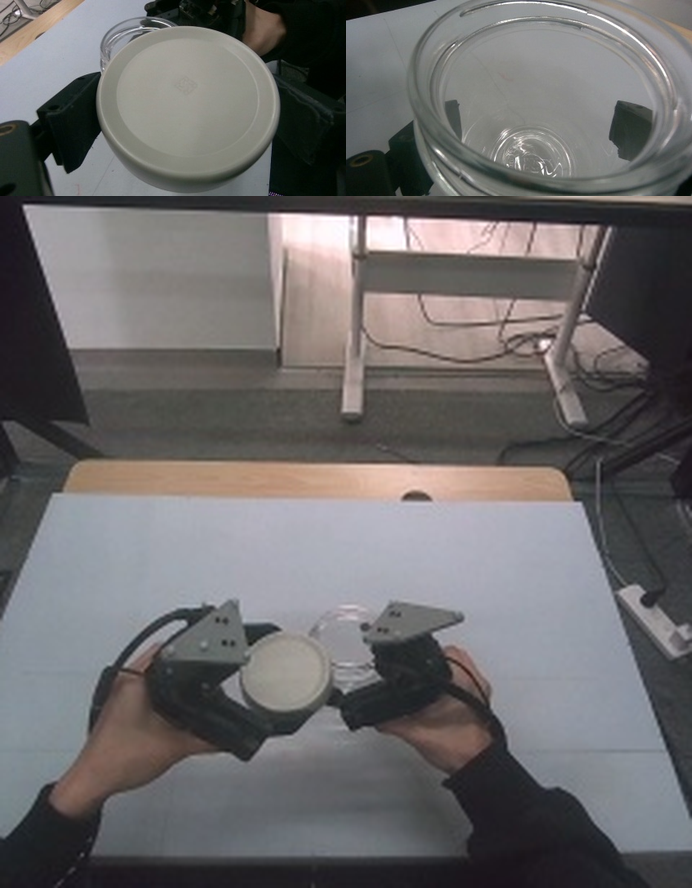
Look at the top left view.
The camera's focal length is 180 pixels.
Prompt: What would you say the width of the round off-white lid located at (188, 102) is in centimeters? Tell me briefly.
Response: Looks like 8 centimeters.

Prompt: How far back from the lens is the round off-white lid located at (188, 102) in centimeters? Answer in a sentence.
Response: I'd estimate 8 centimeters.

